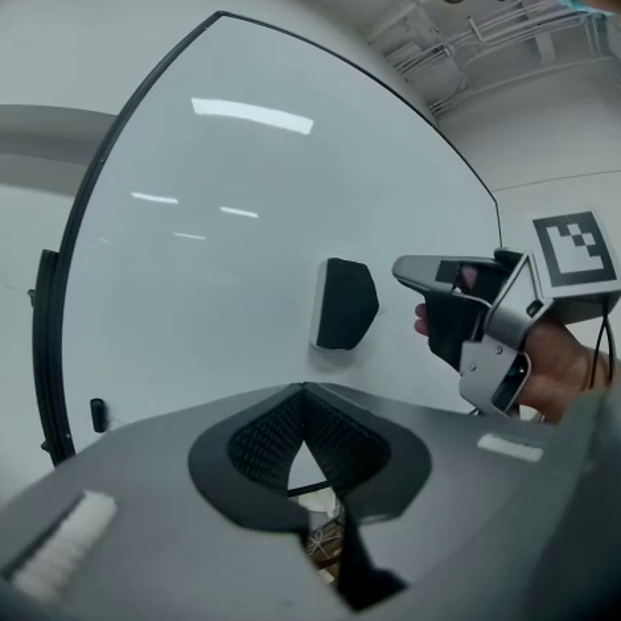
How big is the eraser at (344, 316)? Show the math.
Actual size ≈ 11.7 cm
Edges: (341, 350), (351, 261)
Size in pixels = √((351 - 341)² + (350 - 261)²) = 90 px
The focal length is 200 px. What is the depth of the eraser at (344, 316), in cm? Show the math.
Depth = focal length × actual size / size in pixels = 200 × 11.7 / 90 = 26.0 cm
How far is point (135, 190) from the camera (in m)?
0.168
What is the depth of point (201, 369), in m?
0.196
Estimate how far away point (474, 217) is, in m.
0.518
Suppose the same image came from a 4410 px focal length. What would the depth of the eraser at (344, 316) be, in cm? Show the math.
Depth = focal length × actual size / size in pixels = 4410 × 11.7 / 90 = 573.3 cm
